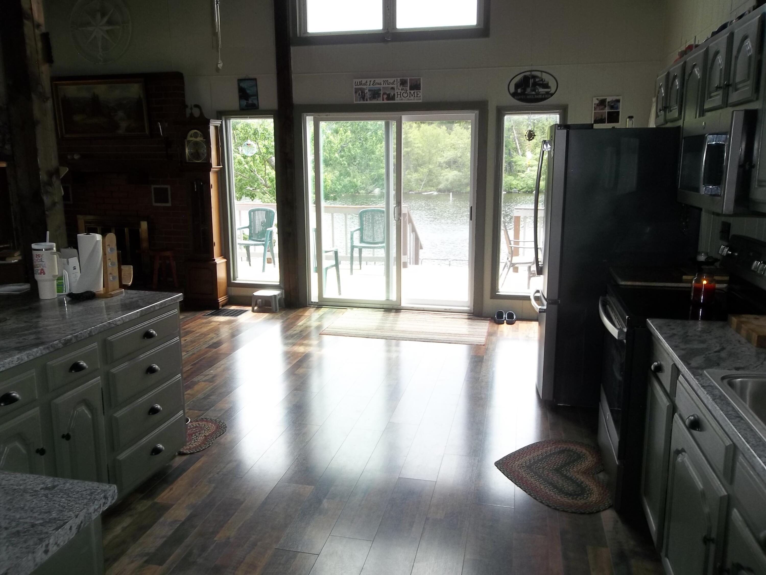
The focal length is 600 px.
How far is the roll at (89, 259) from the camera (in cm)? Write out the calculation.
Endpoints: (92, 233), (87, 290)
True size ~ 30.1 cm
Size in pixels = sqrt((92 - 87)**2 + (290 - 233)**2) = 57 px
Distance from the camera = focal length * true size / size in pixels = 600 * 30.1 / 57 = 316.8 cm
